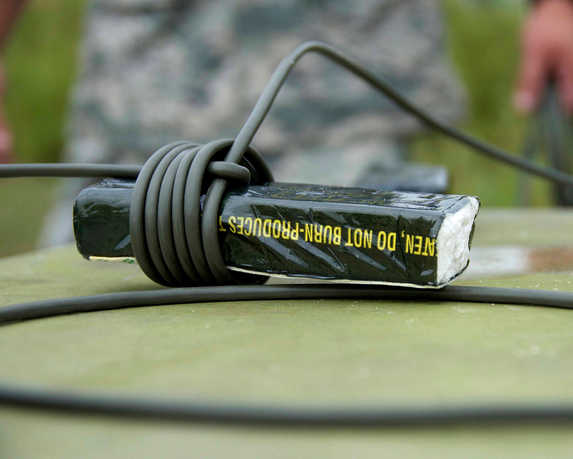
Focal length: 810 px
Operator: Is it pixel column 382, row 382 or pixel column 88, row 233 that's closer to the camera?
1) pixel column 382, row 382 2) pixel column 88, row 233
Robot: 1
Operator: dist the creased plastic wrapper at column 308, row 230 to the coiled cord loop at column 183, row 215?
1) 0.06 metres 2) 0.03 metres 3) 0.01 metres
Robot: 1
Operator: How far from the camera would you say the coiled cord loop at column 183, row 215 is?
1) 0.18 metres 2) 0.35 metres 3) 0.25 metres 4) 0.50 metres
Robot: 2
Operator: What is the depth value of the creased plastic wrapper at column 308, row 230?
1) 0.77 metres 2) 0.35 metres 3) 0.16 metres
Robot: 2
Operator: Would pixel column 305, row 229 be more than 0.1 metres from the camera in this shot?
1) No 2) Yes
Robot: 2
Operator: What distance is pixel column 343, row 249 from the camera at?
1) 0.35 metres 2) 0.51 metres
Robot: 1
